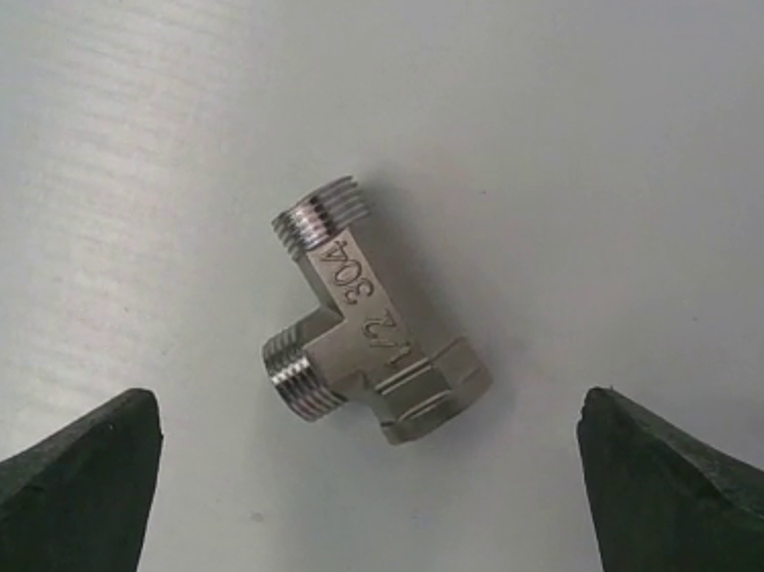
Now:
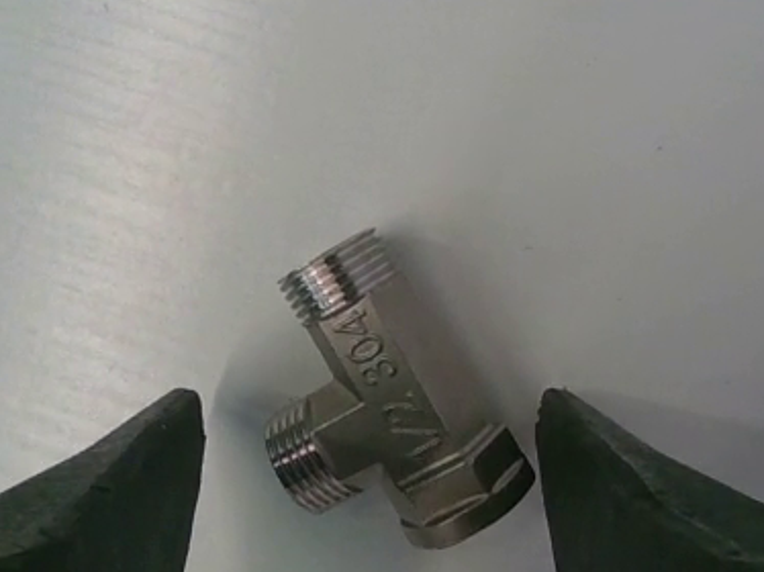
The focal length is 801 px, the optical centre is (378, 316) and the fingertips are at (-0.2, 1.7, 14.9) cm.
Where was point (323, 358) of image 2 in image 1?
[310, 285]
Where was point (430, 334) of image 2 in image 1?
[401, 259]
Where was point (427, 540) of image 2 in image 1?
[402, 434]
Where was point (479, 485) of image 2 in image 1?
[443, 384]
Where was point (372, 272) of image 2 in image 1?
[350, 210]
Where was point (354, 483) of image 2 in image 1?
[340, 390]
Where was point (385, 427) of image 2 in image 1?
[364, 340]
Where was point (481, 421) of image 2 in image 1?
[445, 331]
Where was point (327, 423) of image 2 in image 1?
[316, 340]
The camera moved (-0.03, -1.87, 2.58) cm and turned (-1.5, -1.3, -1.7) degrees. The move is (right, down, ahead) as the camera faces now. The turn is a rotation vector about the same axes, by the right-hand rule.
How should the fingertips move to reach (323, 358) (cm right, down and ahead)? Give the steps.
Same point in image 1: (310, 285)
Lens distortion: small
Corrected for the turn = (310, 285) rotated by (1.5, 1.3, 1.7) degrees = (329, 262)
Disparity in y = 262 - 358 = -96 px
Pixels from centre = 262 - 316 = -54 px
Depth = (focal length · move down - pixels from centre · move ahead) / disparity = (801 · (-1.87) - (-54) · 2.58) / (-96) = (-1497.87 - (-139.32)) / (-96) = -1358.55 / (-96) = 14.2 cm
Right of the camera = (x - centre x) · depth / focal length = (323 - 378) · 14.2 / 801 = -1.0 cm
Down from the camera = (y - centre y) · depth / focal length = (358 - 316) · 14.2 / 801 = 0.7 cm
Offset = (right, down, depth) - fingertips = (-1.0, 0.7, 14.2) - (-0.2, 1.7, 14.9) = (-0.8, -1.0, -0.7) cm
Between the fingers? maybe
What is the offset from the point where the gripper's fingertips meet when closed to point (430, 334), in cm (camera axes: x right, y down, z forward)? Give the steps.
Same point in image 1: (401, 259)
Lens distortion: small
Corrected for the turn = (401, 259) rotated by (1.5, 1.3, 1.7) degrees = (421, 239)
Disparity in y = 239 - 334 = -95 px
Pixels from centre = 239 - 316 = -77 px
Depth = (focal length · move down - pixels from centre · move ahead) / disparity = (801 · (-1.87) - (-77) · 2.58) / (-95) = (-1497.87 - (-198.66)) / (-95) = -1299.21 / (-95) = 13.7 cm
Right of the camera = (x - centre x) · depth / focal length = (430 - 378) · 13.7 / 801 = 0.9 cm
Down from the camera = (y - centre y) · depth / focal length = (334 - 316) · 13.7 / 801 = 0.3 cm
Offset = (right, down, depth) - fingertips = (0.9, 0.3, 13.7) - (-0.2, 1.7, 14.9) = (1.1, -1.4, -1.2) cm
Between the fingers? no
